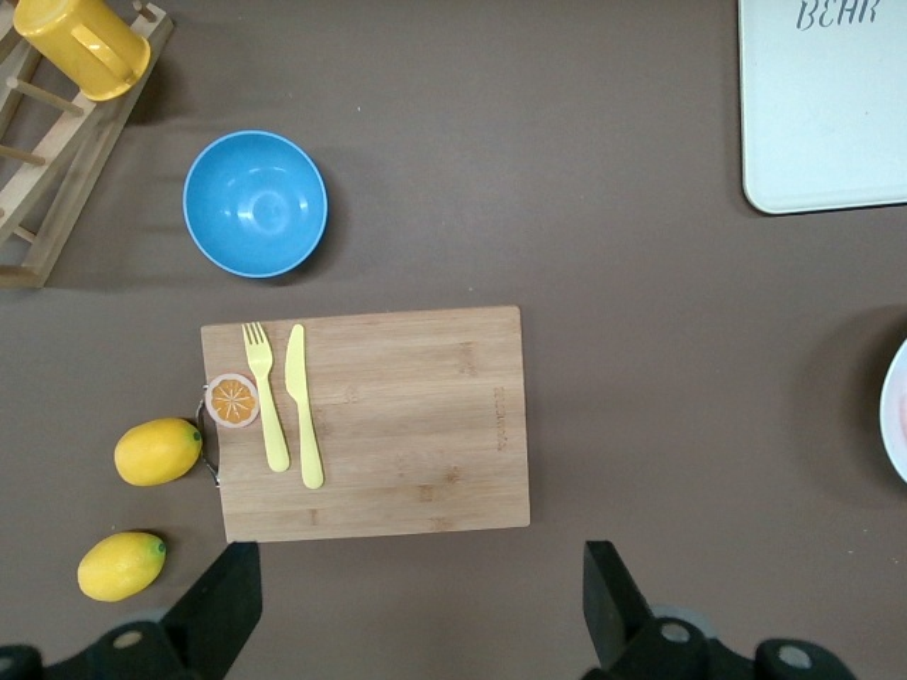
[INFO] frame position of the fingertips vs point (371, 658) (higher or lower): higher
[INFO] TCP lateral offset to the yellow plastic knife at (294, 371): left by 15.9 cm
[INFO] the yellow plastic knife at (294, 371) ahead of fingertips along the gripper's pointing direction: 40.1 cm
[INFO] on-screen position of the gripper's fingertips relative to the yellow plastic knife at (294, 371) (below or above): below
